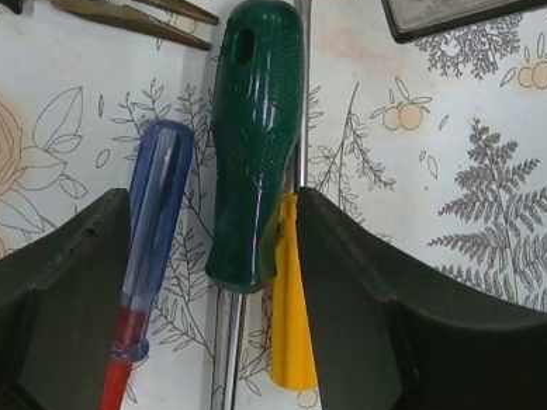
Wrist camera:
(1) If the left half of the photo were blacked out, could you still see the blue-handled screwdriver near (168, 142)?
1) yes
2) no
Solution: 2)
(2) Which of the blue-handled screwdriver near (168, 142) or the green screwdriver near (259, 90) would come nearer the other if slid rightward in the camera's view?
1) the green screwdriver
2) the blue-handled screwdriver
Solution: 2)
